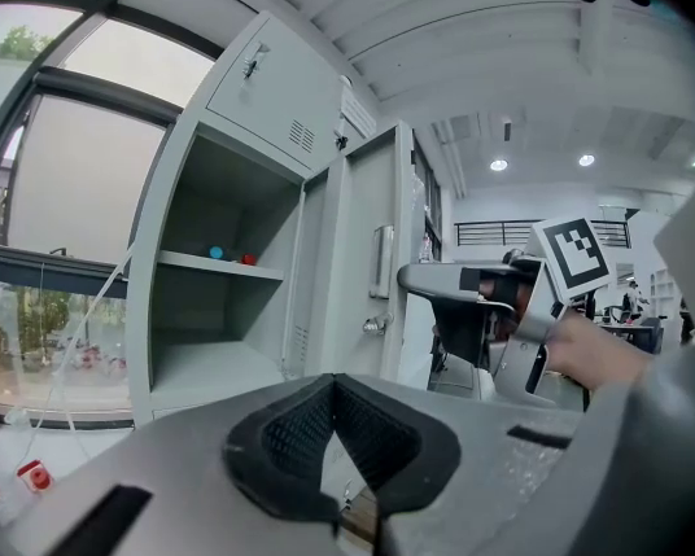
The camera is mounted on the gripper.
Question: Relative to the spot at pixel (200,179), how far back does the spot at pixel (179,309) sit? Tell me briefly.
Answer: 10.1 centimeters, approximately.

Question: Where along the depth axis is the spot at pixel (204,189), counting from the camera? Tell me briefly.
Answer: It's roughly 46.1 centimeters from the lens.

Question: Camera-to-spot at pixel (274,184) range? Tell me briefly.
Answer: That's 43.2 centimeters.

Question: Estimate depth: the spot at pixel (297,368). Tell me briefly.
Answer: About 35.3 centimeters.

Question: Give an estimate of the distance between the spot at pixel (387,436) and the spot at pixel (179,309). Tell me briefly.
Answer: Looks like 70.6 centimeters.

